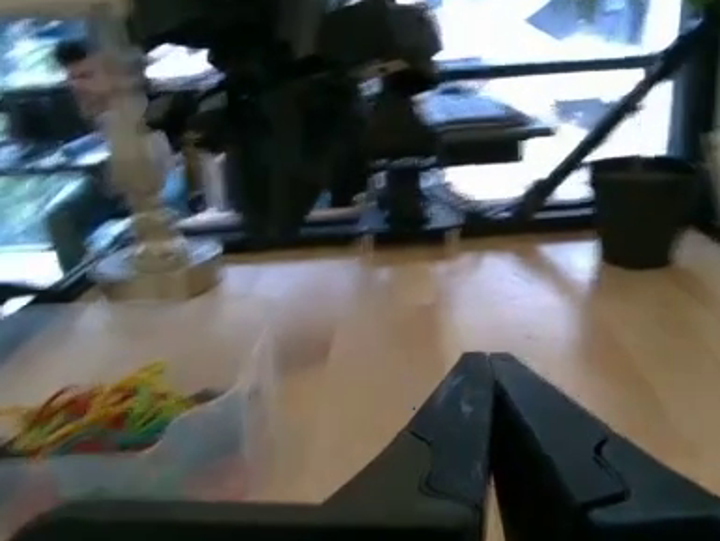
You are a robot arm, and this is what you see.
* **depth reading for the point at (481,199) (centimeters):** 79.5
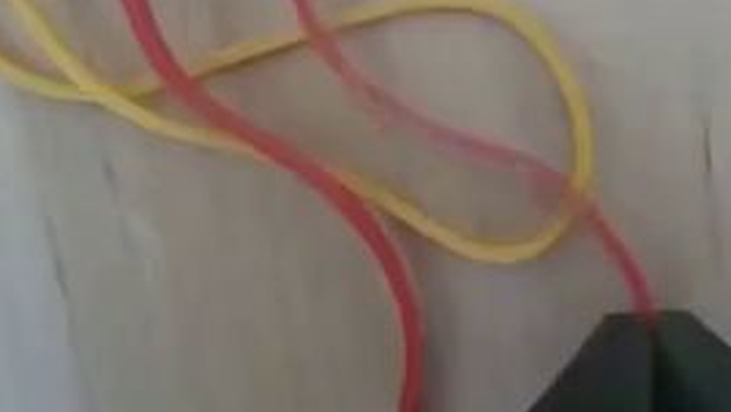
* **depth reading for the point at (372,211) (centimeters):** 10.2
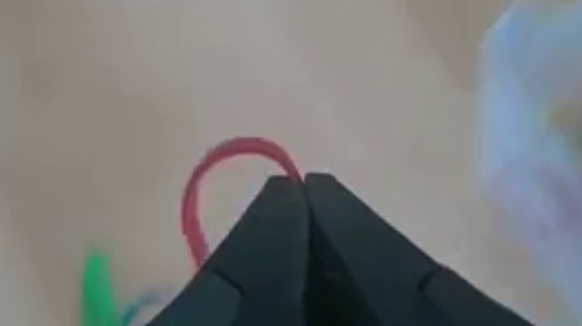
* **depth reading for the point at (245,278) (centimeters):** 7.3
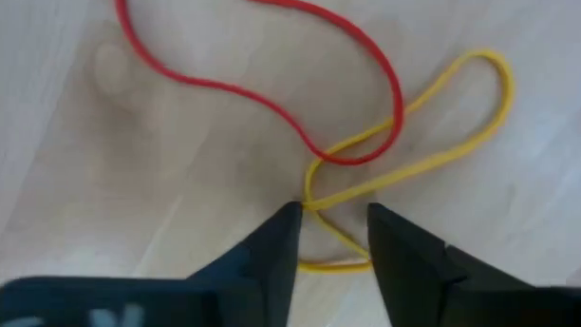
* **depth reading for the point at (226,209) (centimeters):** 9.4
